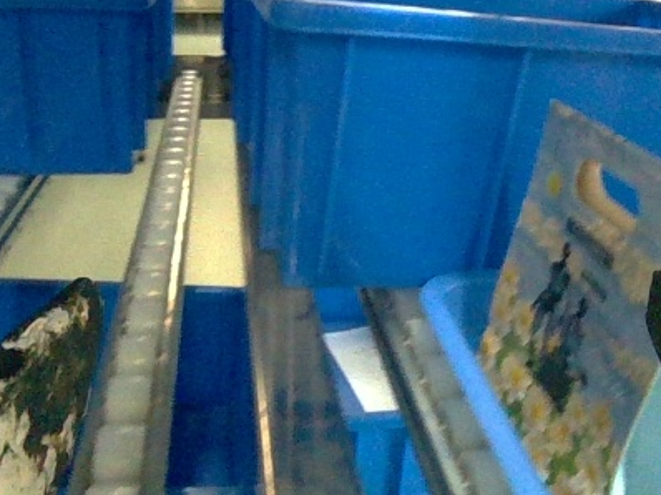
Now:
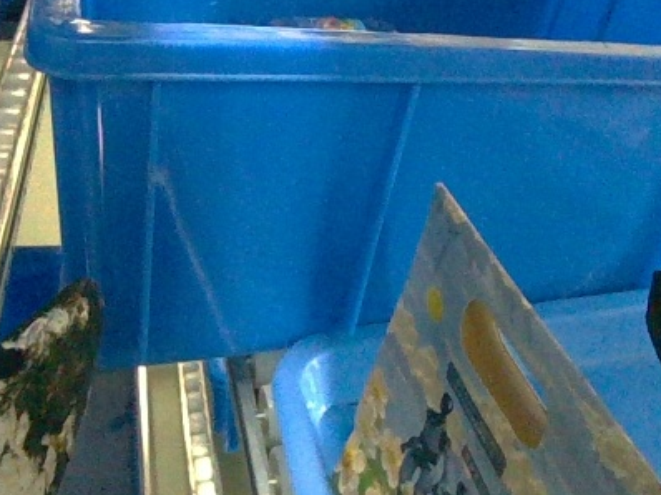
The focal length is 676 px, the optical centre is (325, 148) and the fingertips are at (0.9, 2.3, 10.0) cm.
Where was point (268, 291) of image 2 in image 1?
[416, 229]
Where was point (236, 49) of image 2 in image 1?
[407, 13]
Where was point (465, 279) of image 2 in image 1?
[576, 151]
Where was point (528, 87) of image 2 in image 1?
[615, 57]
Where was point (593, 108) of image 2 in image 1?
out of view
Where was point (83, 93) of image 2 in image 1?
[302, 46]
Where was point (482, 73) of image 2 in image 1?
[578, 43]
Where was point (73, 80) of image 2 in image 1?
[298, 33]
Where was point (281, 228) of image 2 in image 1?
[429, 167]
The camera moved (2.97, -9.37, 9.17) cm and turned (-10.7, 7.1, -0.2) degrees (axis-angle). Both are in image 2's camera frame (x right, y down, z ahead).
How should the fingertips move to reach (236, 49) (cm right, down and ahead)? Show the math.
Same point in image 1: (407, 13)
Lens distortion: small
With the camera's turn undone = (407, 13) rotated by (10.7, -7.1, 0.2) degrees = (326, -123)
Disparity in y = -123 − 49 = -172 px
Pixels from centre = -123 − 148 = -271 px
Depth = (focal length × move down − pixels from centre × move ahead) ÷ disparity = (676 × (-9.37) − (-271) × 9.17) ÷ (-172) = (-6334.12 − (-2485.07)) ÷ (-172) = -3849.05 ÷ (-172) = 22.4 cm
Right of the camera = (x − centre x) × depth ÷ focal length = (236 − 325) × 22.4 ÷ 676 = -2.9 cm
Down from the camera = (y − centre y) × depth ÷ focal length = (49 − 148) × 22.4 ÷ 676 = -3.3 cm
From the fingertips = (right, down, depth) − fingertips = (-2.9, -3.3, 22.4) − (0.9, 2.3, 10.0) = (-3.8, -5.6, 12.4) cm
Would closing now pinch that exact spot? no
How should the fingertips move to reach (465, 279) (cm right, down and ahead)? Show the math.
Same point in image 1: (576, 151)
Lens distortion: small
With the camera's turn undone = (576, 151) rotated by (10.7, -7.1, 0.2) degrees = (488, 26)
Disparity in y = 26 − 279 = -253 px
Pixels from centre = 26 − 148 = -122 px
Depth = (focal length × move down − pixels from centre × move ahead) ÷ disparity = (676 × (-9.37) − (-122) × 9.17) ÷ (-253) = (-6334.12 − (-1118.74)) ÷ (-253) = -5215.38 ÷ (-253) = 20.6 cm
Right of the camera = (x − centre x) × depth ÷ focal length = (465 − 325) × 20.6 ÷ 676 = 4.3 cm
Down from the camera = (y − centre y) × depth ÷ focal length = (279 − 148) × 20.6 ÷ 676 = 4.0 cm
From the fingertips = (right, down, depth) − fingertips = (4.3, 4.0, 20.6) − (0.9, 2.3, 10.0) = (3.4, 1.7, 10.6) cm
Would closing now pinch that exact spot? no
